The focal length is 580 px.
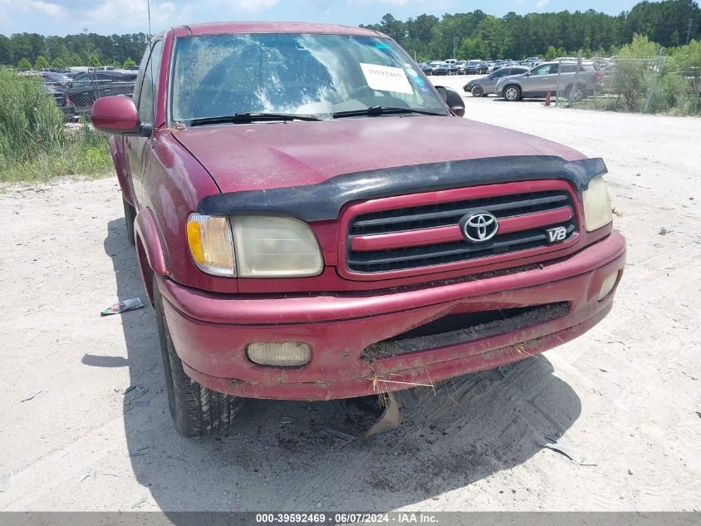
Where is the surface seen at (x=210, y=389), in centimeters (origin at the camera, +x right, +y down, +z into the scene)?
(-54, 49, 225)

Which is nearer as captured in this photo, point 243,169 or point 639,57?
point 243,169

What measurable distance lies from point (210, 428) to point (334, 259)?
1071 mm

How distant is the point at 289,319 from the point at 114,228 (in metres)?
5.14

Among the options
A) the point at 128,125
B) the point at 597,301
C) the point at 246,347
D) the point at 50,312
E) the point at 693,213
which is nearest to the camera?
the point at 246,347

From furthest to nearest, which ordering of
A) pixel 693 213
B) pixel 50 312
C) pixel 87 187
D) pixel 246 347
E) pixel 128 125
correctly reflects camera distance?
1. pixel 87 187
2. pixel 693 213
3. pixel 50 312
4. pixel 128 125
5. pixel 246 347

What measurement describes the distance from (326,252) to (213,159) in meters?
0.68

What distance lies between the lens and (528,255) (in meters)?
2.41

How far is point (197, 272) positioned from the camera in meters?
2.14

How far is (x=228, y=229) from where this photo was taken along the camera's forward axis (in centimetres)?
210

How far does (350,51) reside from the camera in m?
3.76

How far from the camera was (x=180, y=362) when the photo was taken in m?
2.43

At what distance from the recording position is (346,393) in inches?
85.2

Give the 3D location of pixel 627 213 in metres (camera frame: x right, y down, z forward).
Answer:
(2.88, -0.51, 6.05)

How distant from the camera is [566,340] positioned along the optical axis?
257 centimetres

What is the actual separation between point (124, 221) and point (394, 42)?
4096 mm

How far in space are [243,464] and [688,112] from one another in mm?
18372

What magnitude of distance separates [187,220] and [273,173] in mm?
371

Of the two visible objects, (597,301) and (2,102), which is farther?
(2,102)

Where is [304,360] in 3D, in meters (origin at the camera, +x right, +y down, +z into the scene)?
(-0.17, 0.35, 2.11)

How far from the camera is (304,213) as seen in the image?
2.07m

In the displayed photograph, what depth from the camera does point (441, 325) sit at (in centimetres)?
235

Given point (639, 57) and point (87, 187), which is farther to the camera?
point (639, 57)
